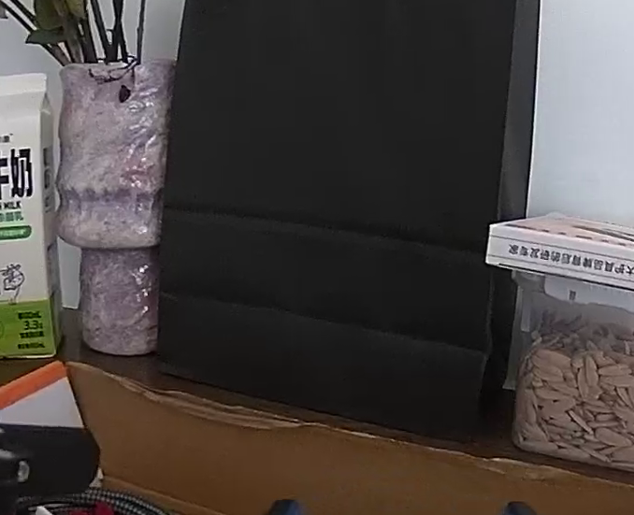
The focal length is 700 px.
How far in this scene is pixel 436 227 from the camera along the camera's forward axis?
1.386ft

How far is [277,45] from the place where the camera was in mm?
462

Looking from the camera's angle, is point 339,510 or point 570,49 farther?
point 570,49

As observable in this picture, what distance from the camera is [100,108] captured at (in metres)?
0.51

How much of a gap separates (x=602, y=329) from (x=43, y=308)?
425mm

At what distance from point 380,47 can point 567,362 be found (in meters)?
0.23

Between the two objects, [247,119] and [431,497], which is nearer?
[431,497]

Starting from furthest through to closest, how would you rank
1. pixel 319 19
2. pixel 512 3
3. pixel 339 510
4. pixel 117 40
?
pixel 117 40, pixel 319 19, pixel 512 3, pixel 339 510

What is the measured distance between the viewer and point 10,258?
0.53 m

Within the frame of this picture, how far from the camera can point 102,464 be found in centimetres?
35.8

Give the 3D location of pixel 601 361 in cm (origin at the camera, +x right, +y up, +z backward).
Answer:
(16.9, -6.0, -38.7)

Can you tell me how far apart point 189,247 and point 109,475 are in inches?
7.80

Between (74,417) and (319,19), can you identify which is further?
(319,19)

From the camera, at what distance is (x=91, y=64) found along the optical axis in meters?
0.51

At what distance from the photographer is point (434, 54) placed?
1.343ft

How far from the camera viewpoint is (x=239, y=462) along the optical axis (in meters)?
0.32

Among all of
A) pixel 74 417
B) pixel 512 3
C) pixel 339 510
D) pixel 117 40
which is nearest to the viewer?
pixel 339 510

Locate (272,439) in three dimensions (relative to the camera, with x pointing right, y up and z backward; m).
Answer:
(-0.021, -0.081, -0.305)

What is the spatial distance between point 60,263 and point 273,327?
0.828 feet

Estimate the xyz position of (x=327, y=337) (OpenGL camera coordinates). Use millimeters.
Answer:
(7, -54, -467)

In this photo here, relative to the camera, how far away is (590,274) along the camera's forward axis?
1.076ft

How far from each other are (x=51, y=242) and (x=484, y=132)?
0.36 meters

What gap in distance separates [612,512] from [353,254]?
24.8 cm
